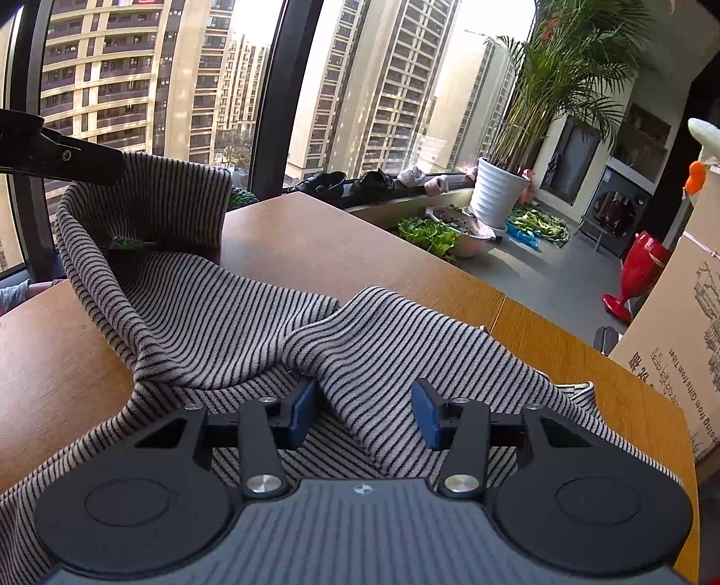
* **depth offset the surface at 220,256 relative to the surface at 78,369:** 0.113 m
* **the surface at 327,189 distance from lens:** 1.052 m
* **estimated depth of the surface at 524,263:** 1.739 m
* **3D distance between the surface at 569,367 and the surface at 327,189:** 0.964 m
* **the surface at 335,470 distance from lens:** 0.132 m
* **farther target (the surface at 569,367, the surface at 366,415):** the surface at 569,367
